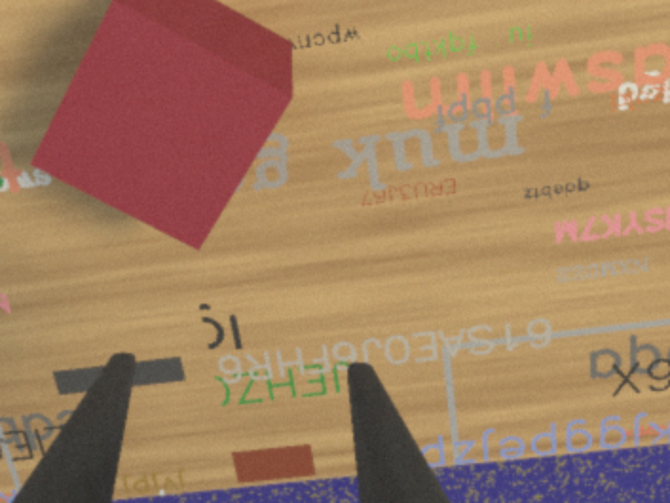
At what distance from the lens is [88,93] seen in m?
0.254

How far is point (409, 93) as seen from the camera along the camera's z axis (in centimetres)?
31.6

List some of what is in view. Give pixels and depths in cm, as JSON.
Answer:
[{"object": "block", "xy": [167, 105], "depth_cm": 25.7}]

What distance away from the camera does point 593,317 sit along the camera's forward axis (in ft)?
1.180

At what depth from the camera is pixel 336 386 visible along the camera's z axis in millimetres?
370

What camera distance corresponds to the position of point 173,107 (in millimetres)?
257

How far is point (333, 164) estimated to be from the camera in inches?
12.86

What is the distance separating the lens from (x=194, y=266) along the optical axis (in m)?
0.343

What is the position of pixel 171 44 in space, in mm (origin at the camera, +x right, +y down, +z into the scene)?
(-43, -55, 249)

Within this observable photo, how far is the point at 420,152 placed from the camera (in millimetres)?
326
